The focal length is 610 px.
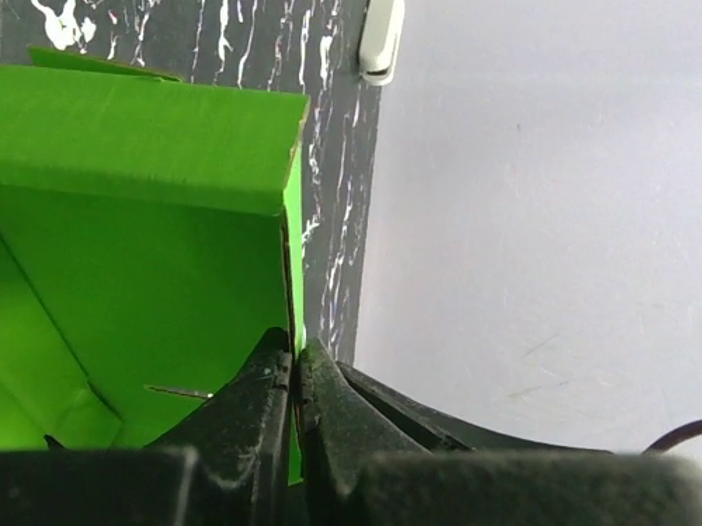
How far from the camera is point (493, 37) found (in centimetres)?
71.6

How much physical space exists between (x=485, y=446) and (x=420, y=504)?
21.8 centimetres

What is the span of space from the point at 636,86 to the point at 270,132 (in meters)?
0.69

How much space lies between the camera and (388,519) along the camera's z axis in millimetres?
32

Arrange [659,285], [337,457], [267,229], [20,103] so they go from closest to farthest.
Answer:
[337,457] < [20,103] < [267,229] < [659,285]

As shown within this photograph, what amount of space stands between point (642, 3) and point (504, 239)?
11.52 inches

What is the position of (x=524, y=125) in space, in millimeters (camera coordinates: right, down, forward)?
(193, -154, 702)

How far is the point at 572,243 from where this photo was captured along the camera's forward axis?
685 millimetres

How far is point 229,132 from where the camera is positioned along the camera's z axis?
94 mm

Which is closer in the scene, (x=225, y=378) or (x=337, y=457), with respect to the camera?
(x=337, y=457)

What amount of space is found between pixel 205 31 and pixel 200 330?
16.8cm

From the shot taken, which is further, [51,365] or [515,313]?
[515,313]

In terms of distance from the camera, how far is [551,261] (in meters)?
0.69

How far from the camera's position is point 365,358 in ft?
2.37

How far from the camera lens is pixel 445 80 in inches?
28.50

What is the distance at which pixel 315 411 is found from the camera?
0.310ft

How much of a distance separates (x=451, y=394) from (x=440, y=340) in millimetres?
63

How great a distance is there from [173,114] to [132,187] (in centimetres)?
1.4

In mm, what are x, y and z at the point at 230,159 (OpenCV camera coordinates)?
(-18, -16, 91)

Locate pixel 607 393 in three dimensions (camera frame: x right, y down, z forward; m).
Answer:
(0.273, 0.140, 0.669)

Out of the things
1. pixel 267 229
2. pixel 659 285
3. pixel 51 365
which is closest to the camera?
pixel 267 229

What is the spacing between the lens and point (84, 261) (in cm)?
14.7

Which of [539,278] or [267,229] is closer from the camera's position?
[267,229]
